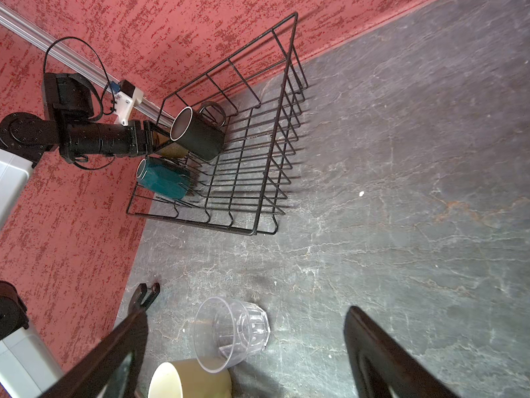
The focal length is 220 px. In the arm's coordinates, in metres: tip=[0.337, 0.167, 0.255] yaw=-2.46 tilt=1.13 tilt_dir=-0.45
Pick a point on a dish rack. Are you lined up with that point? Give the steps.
Dish rack: at (234, 201)
Going straight down, the gripper lands at: (385, 326)
Offset right in the picture ≈ -0.234 m
Offset up in the picture ≈ 0.222 m
Picture right, in the arm's axes = (cos(yaw), sin(yaw)) = (cos(-2.46), sin(-2.46)) = (-0.777, -0.630)
Picture up, in the arm's axes = (-sin(yaw), cos(yaw)) = (0.630, -0.777)
Move = offset right × picture right + offset up × picture up = -0.234 × (-0.777, -0.630) + 0.222 × (0.630, -0.777) = (0.322, -0.025) m
Target = tip + move = (0.337, 0.167) + (0.322, -0.025) = (0.659, 0.142) m
Length of the move = √(0.322² + (-0.025)²) = 0.323 m
Lined up (within 0.02 m)? 0.323 ≥ 0.02, so no
